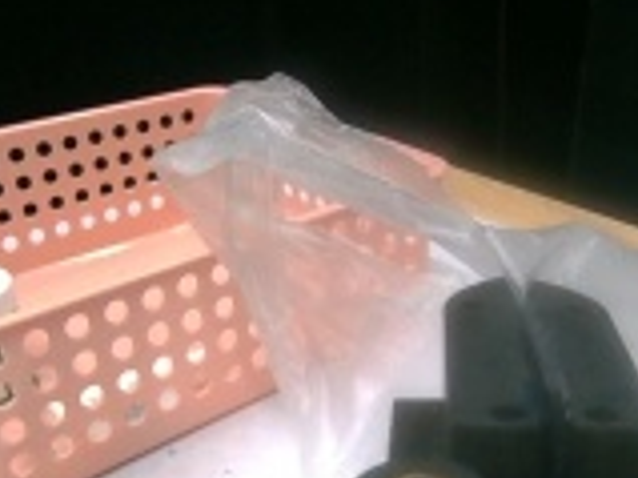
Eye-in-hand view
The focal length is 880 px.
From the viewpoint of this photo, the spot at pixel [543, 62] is 1.437 m away.
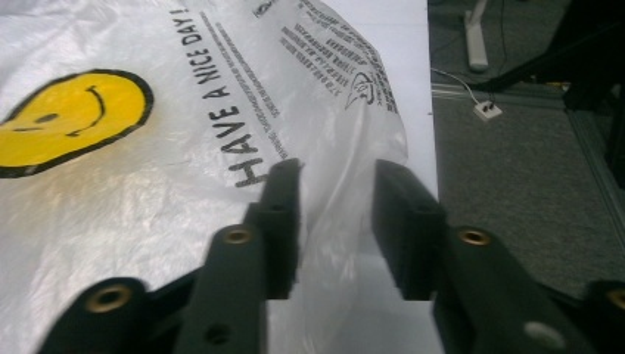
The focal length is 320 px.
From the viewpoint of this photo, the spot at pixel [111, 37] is 0.233 m away.
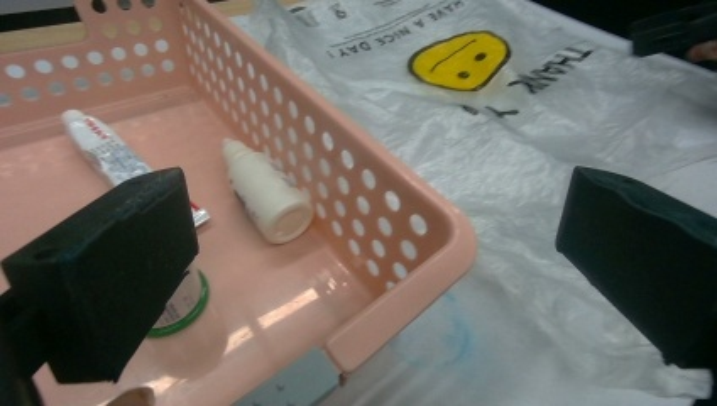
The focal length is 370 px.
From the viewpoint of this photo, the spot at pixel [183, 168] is 0.242 m away.
